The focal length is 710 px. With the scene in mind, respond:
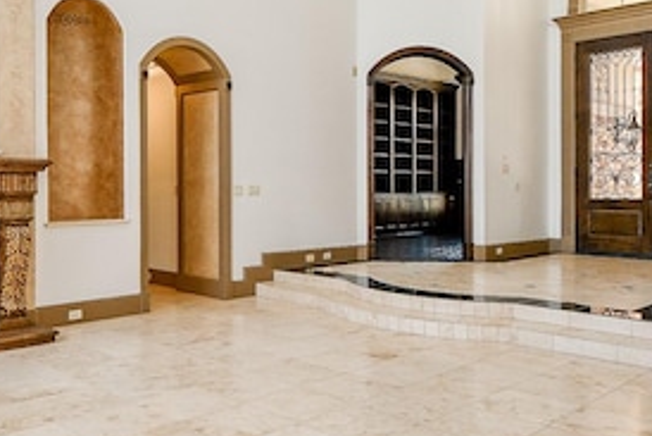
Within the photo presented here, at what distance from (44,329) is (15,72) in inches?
82.8

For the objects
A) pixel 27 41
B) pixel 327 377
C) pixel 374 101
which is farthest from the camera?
pixel 374 101

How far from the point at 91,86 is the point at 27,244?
1676 millimetres

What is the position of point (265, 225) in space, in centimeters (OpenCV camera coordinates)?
(-69, 6, 778)

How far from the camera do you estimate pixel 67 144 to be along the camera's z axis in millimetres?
6332

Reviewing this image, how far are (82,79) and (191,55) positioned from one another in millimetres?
1327

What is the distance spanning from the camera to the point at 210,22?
7115mm

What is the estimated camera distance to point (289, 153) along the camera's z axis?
7985mm

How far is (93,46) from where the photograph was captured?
6.47 m

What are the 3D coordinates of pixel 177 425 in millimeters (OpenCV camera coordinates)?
(-789, 1076, 3724)

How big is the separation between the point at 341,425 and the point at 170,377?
1.36 metres

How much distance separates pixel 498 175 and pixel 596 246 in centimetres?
182

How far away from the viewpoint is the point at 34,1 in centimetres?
572

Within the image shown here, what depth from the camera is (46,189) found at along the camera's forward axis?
5.92 m

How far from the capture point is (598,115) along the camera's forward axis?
9.75 m

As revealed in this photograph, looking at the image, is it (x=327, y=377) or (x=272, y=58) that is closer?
(x=327, y=377)

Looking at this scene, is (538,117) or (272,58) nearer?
(272,58)

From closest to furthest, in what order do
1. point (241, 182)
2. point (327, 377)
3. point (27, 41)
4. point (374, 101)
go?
point (327, 377) < point (27, 41) < point (241, 182) < point (374, 101)

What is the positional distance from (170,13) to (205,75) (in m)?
0.89

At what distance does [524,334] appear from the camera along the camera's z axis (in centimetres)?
562

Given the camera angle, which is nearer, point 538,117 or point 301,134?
point 301,134

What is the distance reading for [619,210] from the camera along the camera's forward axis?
9.56 meters

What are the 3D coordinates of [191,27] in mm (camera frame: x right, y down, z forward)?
(-1363, -1923, 6934)
